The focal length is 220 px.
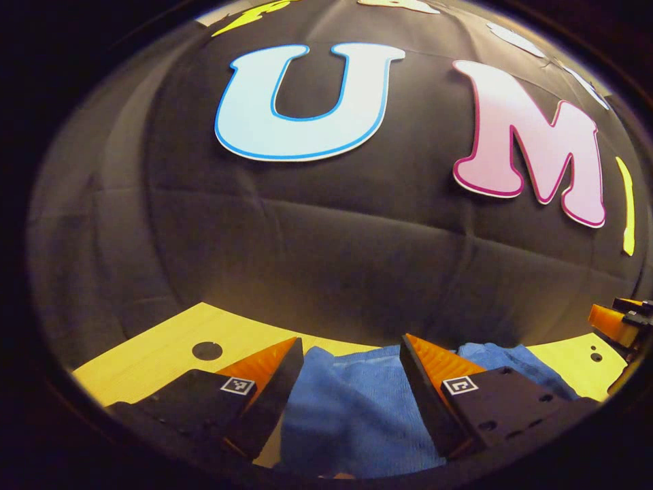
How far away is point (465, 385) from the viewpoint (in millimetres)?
60

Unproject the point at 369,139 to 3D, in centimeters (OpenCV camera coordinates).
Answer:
(5.0, -15.0, 23.7)

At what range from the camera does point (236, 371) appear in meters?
0.093

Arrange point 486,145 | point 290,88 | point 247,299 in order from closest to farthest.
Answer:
point 486,145 → point 290,88 → point 247,299

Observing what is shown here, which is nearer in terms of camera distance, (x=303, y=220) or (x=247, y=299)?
(x=303, y=220)

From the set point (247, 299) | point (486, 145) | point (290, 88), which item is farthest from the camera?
point (247, 299)

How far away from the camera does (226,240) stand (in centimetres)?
32.5

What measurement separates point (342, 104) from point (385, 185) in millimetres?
143

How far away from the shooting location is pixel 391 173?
0.785 feet

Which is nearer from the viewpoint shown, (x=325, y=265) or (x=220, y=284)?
(x=325, y=265)

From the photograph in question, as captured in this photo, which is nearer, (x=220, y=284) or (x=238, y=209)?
(x=238, y=209)

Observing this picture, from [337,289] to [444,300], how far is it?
0.522 ft

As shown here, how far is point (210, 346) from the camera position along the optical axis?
29.1 cm

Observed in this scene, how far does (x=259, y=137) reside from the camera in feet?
0.876

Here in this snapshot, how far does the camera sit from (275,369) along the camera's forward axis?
0.101m

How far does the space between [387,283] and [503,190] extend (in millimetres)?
214

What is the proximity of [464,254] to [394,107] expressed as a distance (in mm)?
243

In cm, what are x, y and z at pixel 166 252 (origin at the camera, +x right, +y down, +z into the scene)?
(-35.6, 1.7, 38.7)

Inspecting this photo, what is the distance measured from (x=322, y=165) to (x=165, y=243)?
1.255 ft

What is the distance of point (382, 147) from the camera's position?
0.772ft

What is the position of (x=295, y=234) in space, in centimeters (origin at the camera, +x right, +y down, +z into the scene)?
(-4.2, -1.6, 28.9)

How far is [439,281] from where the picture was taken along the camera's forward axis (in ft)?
0.869

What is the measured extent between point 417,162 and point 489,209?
0.387 feet
